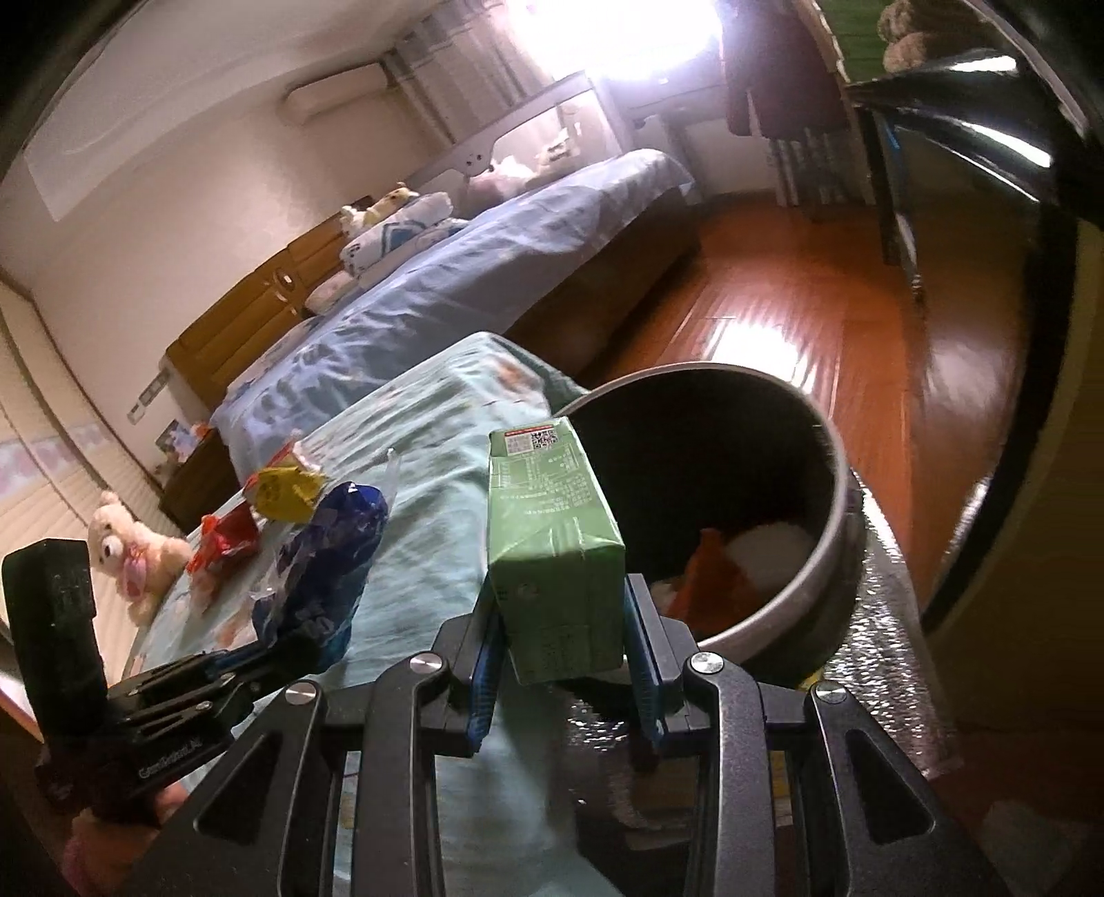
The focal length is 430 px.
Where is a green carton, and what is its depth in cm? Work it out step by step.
Position in the image: (553, 540)
Opposite edges: (488, 564), (620, 537)
Size in the image = sqrt((620 - 488)**2 + (564 - 537)**2) = 135 px
True size ~ 3.0 cm
Distance from the camera = focal length * true size / size in the image = 430 * 3.0 / 135 = 9.6 cm
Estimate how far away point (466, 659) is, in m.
0.081
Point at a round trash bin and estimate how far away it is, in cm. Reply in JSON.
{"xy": [691, 446], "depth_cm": 29.2}
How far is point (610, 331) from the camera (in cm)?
124.1
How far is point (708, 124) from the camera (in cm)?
165.5
